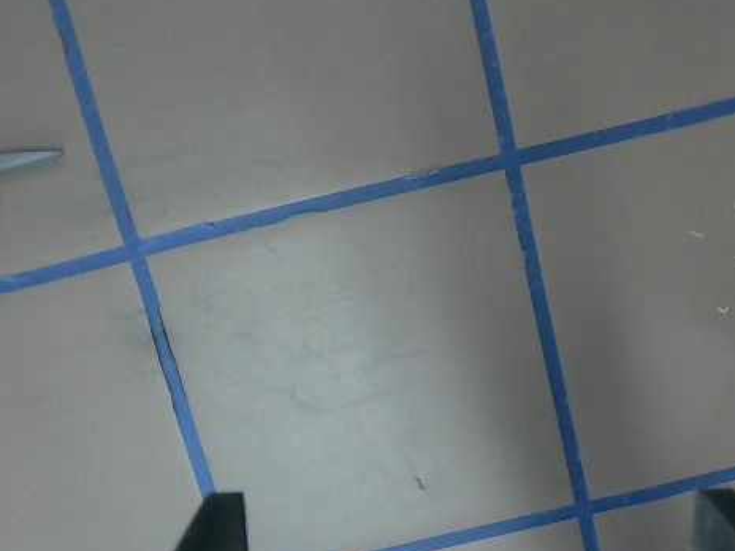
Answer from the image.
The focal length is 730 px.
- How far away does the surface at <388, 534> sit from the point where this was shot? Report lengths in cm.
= 48.6
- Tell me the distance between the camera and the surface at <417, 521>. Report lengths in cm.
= 48.4
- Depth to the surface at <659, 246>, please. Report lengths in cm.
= 45.5
